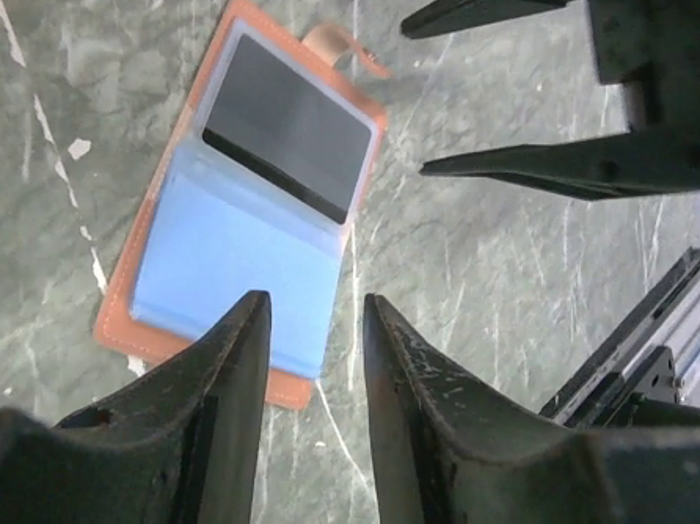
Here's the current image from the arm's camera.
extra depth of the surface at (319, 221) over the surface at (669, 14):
3.5 inches
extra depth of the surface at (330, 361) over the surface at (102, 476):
10.4 inches
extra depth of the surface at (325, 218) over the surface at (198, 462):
8.9 inches
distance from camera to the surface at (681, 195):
24.8 inches
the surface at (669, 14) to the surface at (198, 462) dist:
8.0 inches
